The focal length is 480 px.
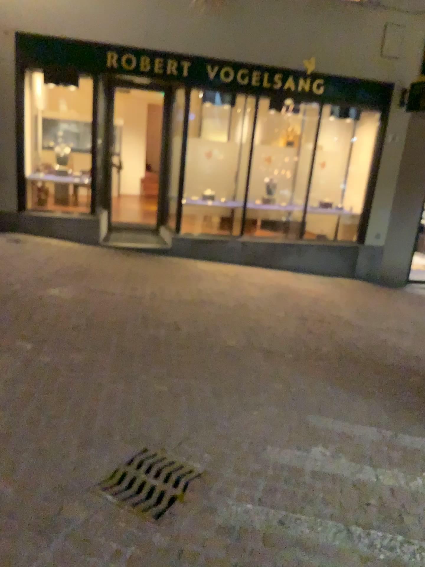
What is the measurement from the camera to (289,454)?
2.80 meters

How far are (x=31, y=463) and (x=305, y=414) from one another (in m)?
1.91

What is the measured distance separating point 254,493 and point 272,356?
2207 millimetres

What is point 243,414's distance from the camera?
324cm

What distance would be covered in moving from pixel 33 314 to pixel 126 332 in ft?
2.85

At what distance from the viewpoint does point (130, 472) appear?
2.39 metres

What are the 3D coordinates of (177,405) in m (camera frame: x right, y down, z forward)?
(-0.23, 0.86, 3.19)

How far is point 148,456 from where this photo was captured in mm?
2557

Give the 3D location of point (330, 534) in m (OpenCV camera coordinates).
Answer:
(0.53, 1.14, 2.12)

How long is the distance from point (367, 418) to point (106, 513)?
7.21ft

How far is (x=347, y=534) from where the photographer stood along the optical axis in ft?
7.00

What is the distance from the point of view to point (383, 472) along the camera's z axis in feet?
9.04

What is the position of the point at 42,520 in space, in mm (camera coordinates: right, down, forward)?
(-694, 994, 1946)

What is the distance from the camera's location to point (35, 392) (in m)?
2.99

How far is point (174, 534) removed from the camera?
199cm

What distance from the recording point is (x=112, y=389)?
127 inches
